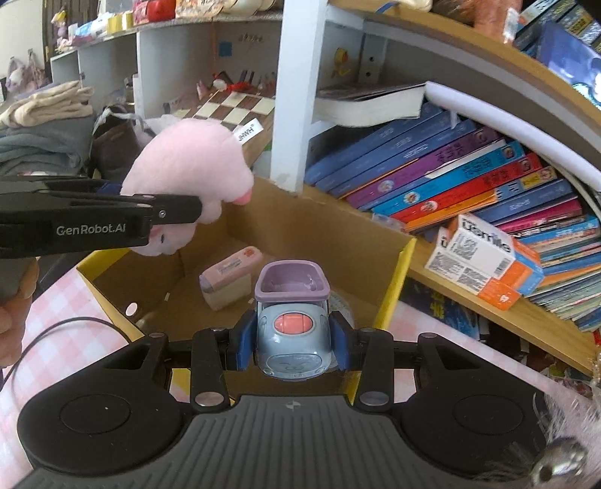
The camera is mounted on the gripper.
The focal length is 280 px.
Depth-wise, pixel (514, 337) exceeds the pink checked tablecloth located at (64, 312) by twelve centimetres.
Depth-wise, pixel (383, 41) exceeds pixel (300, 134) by ten centimetres.
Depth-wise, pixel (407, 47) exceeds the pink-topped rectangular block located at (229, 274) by ten centimetres.
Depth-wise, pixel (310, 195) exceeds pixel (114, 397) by thirty-eight centimetres.
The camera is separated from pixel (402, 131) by thirty-two centimetres.
